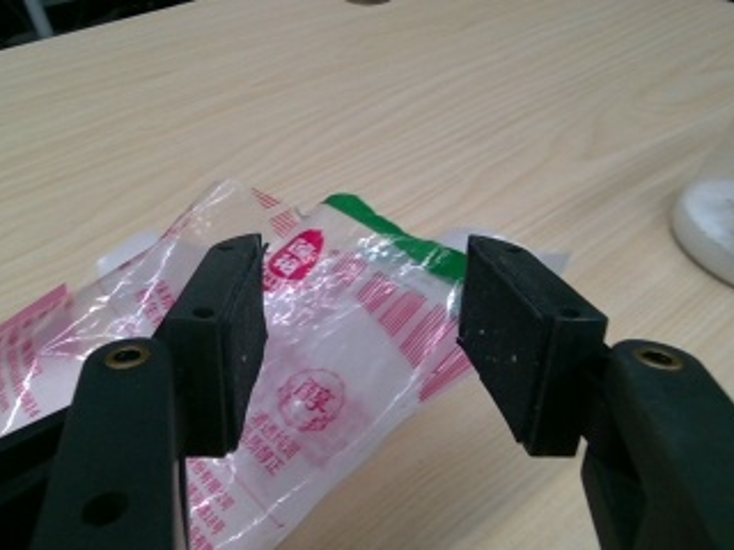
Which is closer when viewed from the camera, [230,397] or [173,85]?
[230,397]

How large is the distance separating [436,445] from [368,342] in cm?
5.7

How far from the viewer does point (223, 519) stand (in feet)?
0.403

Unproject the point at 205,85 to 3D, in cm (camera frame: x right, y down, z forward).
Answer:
(-11.4, -13.3, 34.2)

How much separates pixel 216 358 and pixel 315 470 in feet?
0.217

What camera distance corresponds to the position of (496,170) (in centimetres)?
29.1

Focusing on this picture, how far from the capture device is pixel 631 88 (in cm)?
36.0

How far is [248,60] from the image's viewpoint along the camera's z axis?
367 mm

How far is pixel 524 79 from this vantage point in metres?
0.364

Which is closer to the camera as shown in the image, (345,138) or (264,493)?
(264,493)

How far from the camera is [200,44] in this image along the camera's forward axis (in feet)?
1.258

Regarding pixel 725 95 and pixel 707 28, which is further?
pixel 707 28

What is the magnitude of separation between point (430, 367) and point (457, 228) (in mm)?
128

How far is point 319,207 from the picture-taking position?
0.188 metres

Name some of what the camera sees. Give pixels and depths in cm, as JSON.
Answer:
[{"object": "bag", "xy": [340, 333], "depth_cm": 15.6}]

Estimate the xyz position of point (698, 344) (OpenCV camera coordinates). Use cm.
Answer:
(13.8, 2.9, 21.7)

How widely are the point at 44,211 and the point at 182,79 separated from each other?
0.149m

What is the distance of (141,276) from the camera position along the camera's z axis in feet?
0.499
